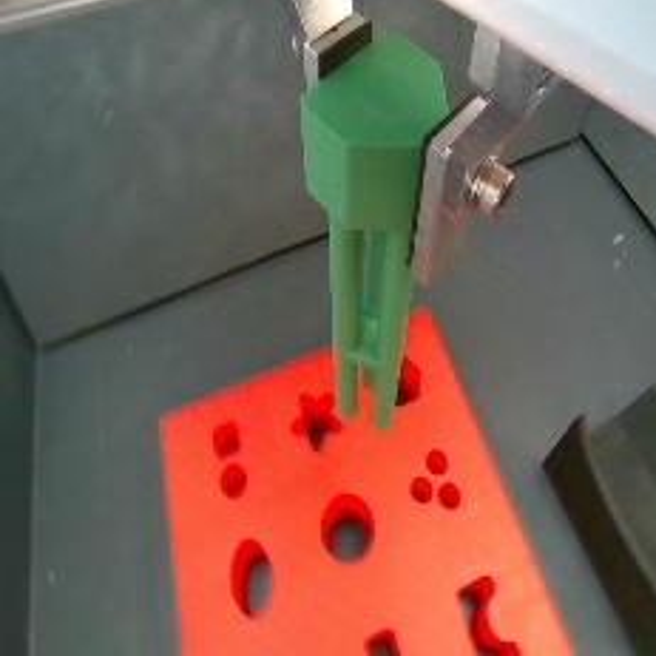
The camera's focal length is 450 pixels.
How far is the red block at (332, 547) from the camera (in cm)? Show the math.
Physical size ~ 23.0 cm
Opposite edges: (177, 609), (499, 481)
Apparent size = sqrt((499 - 177)**2 + (609 - 481)**2) = 347 px
Depth = focal length * physical size / apparent size = 450 * 23.0 / 347 = 29.8 cm
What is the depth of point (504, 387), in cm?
41.3
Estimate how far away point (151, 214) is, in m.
0.434
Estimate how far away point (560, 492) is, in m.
0.361
